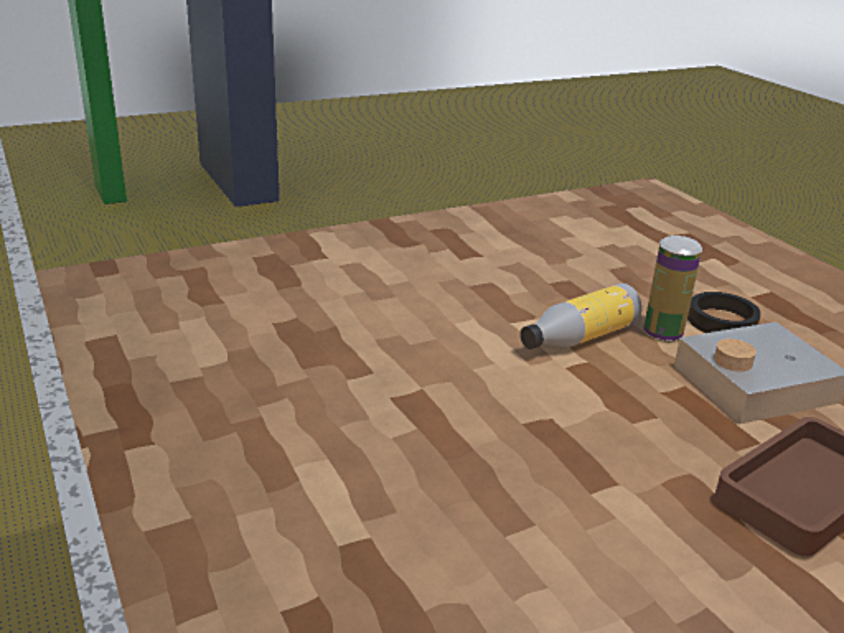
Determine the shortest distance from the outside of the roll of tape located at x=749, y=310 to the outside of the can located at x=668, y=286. 2.6 cm
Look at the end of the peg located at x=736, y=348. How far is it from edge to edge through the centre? 4.4 cm
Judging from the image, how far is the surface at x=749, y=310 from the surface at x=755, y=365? 19.9 cm
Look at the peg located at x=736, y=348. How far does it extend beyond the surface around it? 1.9 cm
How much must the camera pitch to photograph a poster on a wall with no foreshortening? 29 degrees
